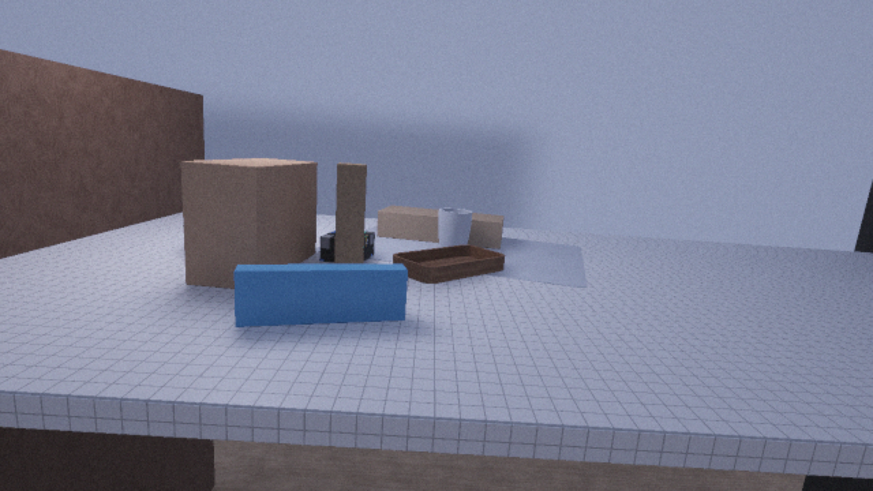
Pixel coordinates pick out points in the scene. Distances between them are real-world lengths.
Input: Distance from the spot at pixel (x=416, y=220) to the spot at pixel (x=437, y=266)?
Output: 296 millimetres
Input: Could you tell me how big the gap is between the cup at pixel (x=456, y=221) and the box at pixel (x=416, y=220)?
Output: 16 millimetres
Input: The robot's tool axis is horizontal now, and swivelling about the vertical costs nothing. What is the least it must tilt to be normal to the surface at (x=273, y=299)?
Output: 0°
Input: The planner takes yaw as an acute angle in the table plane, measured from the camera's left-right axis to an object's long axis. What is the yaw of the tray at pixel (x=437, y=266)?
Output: 42°
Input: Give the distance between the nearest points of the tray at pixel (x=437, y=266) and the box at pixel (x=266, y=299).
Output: 124 millimetres
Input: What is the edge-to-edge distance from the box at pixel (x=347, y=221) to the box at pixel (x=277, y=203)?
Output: 58 millimetres
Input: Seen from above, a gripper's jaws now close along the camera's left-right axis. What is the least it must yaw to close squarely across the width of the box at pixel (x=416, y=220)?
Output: 81°
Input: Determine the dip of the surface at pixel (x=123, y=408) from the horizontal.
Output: 89°
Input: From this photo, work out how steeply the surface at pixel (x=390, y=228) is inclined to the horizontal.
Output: 90°
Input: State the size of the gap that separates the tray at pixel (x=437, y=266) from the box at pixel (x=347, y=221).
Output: 44 millimetres
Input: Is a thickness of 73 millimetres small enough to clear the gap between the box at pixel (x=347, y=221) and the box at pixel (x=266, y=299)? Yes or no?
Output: Yes
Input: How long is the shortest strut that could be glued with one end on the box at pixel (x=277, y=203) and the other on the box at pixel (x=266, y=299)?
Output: 89 millimetres
